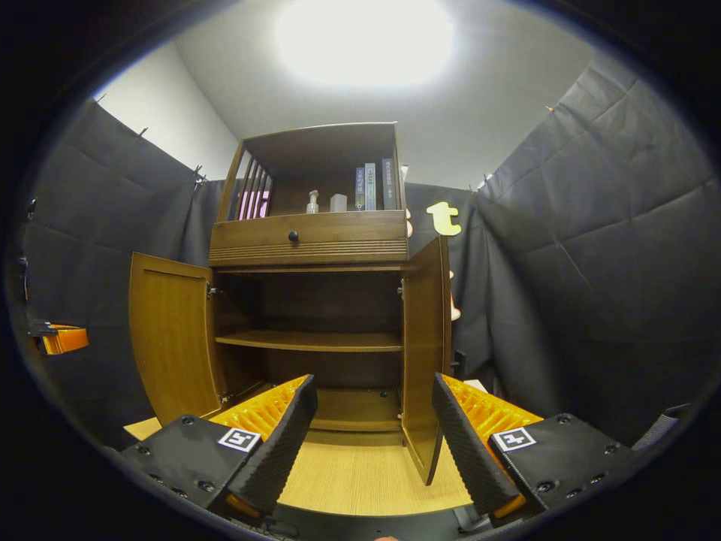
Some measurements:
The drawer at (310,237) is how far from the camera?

It's roughly 23.5 in from the lens.

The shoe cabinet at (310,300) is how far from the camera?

It's roughly 35.6 in from the lens.

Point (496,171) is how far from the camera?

It's roughly 44.6 in from the lens.

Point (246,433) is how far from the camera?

It's roughly 2.6 in from the lens.

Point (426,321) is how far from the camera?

It's roughly 14.3 in from the lens.

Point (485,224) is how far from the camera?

It's roughly 50.7 in from the lens.

